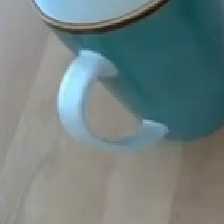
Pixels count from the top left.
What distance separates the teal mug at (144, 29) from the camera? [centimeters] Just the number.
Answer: 23
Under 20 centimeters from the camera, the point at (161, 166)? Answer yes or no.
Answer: No.
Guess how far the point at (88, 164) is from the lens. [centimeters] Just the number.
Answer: 34
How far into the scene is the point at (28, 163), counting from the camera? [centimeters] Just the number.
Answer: 37
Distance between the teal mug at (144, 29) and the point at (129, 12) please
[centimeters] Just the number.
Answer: 1
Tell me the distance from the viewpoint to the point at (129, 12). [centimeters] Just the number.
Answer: 22
